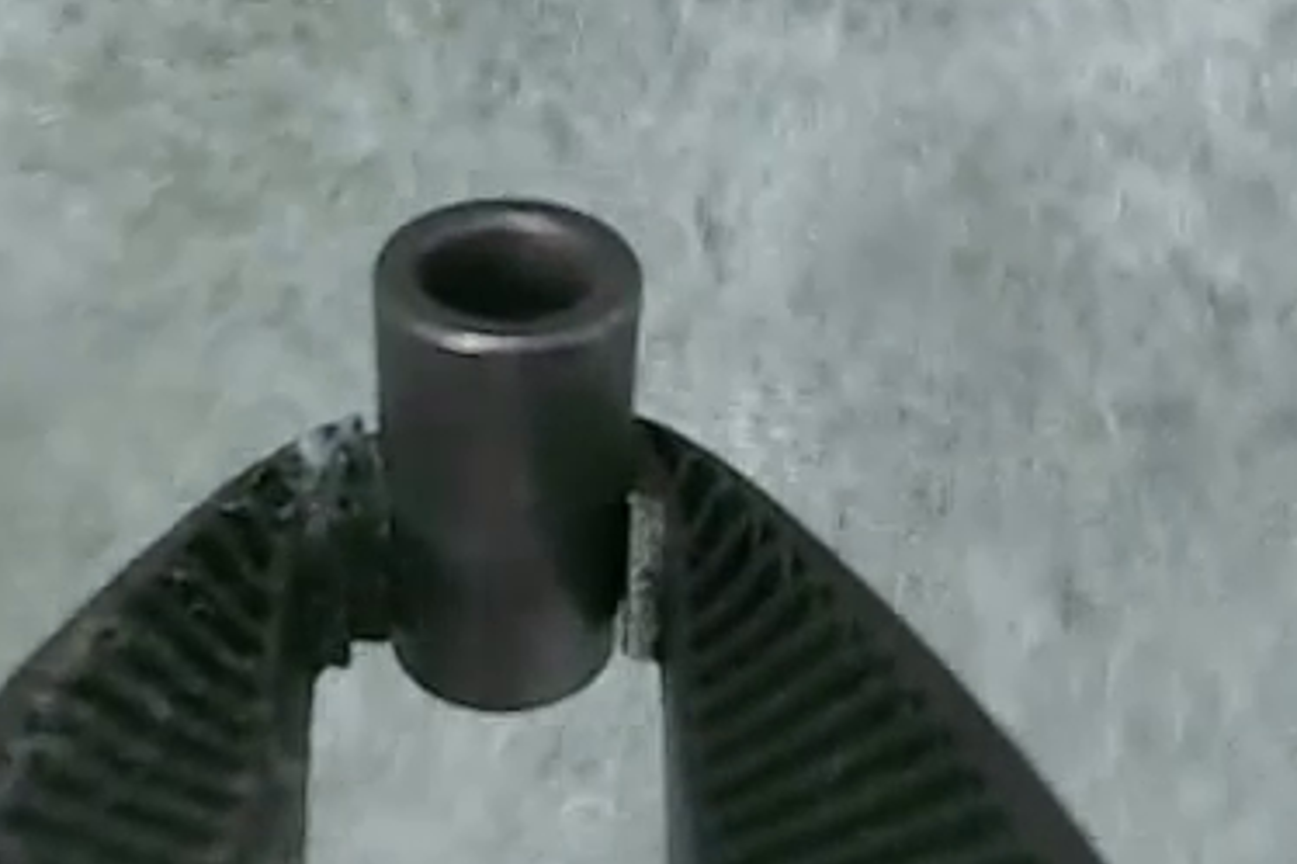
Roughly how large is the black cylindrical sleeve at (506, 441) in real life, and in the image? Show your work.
True span ≈ 4.2 cm
Endpoints: (506, 199), (506, 709)
Apparent span = 709 - 199 = 510 px
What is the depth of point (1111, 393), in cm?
21.4
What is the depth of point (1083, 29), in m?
0.211
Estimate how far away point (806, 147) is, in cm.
21.0
